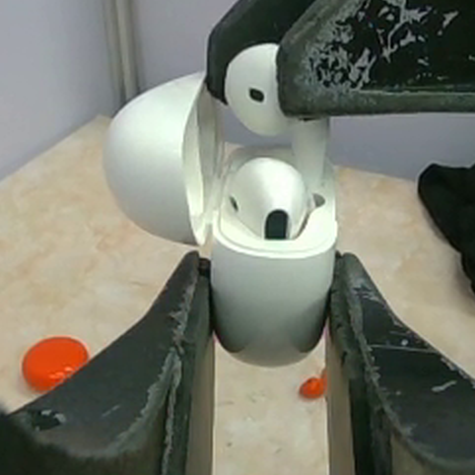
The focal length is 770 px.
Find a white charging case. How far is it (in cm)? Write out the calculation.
Pixel: (170, 164)
Opposite edges: (154, 89), (323, 320)
Size in pixels = sqrt((323 - 154)^2 + (320 - 89)^2) = 286 px
Real size ≈ 4.6 cm
Depth = focal length * real size / size in pixels = 770 * 4.6 / 286 = 12.4 cm
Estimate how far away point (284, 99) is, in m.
0.123
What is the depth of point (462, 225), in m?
0.711
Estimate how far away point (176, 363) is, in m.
0.093
